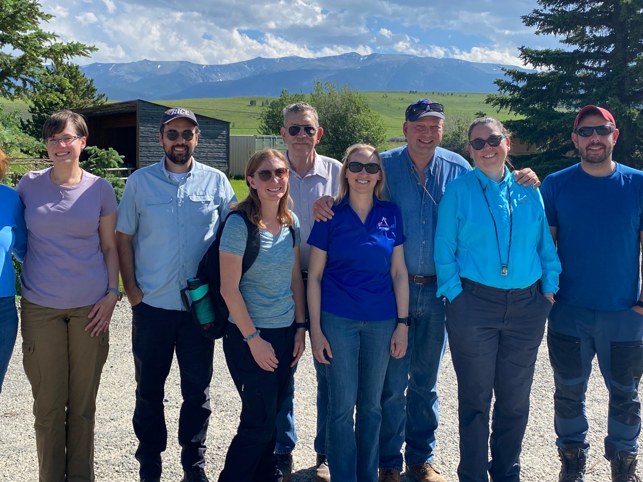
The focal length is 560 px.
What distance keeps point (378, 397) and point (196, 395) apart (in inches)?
44.2

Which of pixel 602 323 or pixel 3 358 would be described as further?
pixel 602 323

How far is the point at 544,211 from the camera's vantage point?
365 centimetres

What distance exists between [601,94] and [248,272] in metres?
21.0

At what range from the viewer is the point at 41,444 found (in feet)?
10.6

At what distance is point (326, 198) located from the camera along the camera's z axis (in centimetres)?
332

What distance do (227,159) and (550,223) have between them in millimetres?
25747

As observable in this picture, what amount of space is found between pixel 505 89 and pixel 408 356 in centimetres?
2150

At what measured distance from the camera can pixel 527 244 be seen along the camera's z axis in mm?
3463

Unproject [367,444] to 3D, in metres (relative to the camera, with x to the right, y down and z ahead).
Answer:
(0.26, 1.20, 3.45)

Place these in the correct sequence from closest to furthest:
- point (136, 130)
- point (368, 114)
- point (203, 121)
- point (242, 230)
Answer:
point (242, 230), point (136, 130), point (203, 121), point (368, 114)

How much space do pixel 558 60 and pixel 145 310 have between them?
72.2 ft

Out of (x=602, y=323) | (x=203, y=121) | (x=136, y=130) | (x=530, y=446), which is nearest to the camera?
(x=602, y=323)

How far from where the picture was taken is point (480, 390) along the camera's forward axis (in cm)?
352

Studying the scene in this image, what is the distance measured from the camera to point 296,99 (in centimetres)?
5429

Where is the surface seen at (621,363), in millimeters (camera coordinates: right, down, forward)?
(1867, 748, 3711)

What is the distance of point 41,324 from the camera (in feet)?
10.3

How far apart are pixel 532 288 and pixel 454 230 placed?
1.90 feet

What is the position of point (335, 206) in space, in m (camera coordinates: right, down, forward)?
(0.08, -0.21, 3.36)

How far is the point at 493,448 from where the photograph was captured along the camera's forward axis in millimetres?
3699

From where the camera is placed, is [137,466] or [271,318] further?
[137,466]

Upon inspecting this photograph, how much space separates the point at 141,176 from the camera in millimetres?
3383
